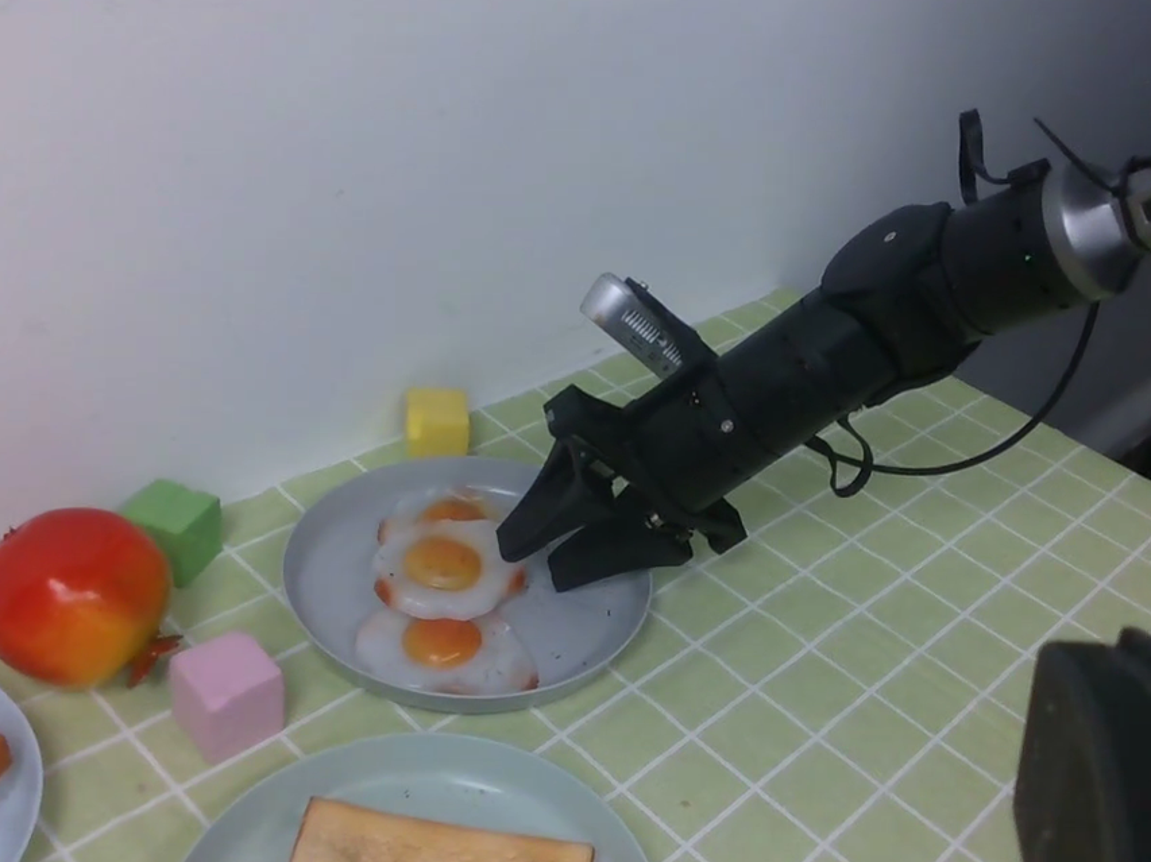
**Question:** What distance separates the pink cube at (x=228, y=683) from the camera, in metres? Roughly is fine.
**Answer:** Around 0.51 m.

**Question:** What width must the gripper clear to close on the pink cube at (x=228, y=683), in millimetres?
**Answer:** Looks like 48 mm.

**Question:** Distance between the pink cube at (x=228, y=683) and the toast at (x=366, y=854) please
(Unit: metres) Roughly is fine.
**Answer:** About 0.10 m apart.

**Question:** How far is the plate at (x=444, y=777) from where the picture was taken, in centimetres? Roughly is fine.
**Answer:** About 52 cm.

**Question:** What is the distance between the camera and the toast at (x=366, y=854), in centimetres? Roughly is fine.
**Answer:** Approximately 47 cm.

